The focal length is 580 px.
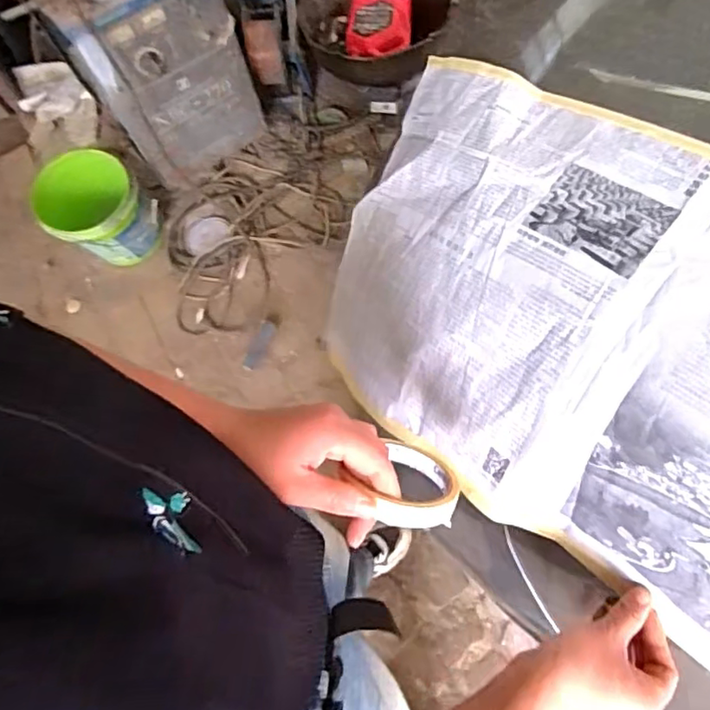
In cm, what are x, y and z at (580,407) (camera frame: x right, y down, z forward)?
(16.8, 3.8, 41.8)

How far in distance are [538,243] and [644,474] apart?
0.202 m

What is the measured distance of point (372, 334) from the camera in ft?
2.055

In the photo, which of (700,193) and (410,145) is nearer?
(700,193)

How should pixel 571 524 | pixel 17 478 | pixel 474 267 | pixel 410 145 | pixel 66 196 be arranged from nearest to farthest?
1. pixel 17 478
2. pixel 571 524
3. pixel 474 267
4. pixel 410 145
5. pixel 66 196

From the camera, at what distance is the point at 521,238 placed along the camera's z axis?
48.7cm

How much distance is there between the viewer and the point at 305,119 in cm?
187.2

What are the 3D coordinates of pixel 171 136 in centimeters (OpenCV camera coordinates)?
(-49.2, -60.2, 163.2)

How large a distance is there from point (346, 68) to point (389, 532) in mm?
1353

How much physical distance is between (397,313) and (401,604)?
35.96 inches

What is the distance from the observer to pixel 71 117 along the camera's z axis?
203.0 cm

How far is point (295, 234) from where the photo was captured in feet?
5.669

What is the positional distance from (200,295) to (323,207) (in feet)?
1.438

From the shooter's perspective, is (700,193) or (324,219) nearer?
(700,193)

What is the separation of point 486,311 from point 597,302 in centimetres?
9.7

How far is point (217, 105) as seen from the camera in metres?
1.695

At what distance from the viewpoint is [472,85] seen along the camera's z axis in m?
0.582

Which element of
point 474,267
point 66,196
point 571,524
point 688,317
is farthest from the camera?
point 66,196

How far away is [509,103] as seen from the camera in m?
0.550

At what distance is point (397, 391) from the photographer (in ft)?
1.875

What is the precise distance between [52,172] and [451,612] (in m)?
1.505

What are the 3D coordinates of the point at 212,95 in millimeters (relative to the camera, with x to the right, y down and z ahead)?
(-393, -736, 1663)

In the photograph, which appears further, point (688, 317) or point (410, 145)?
point (410, 145)
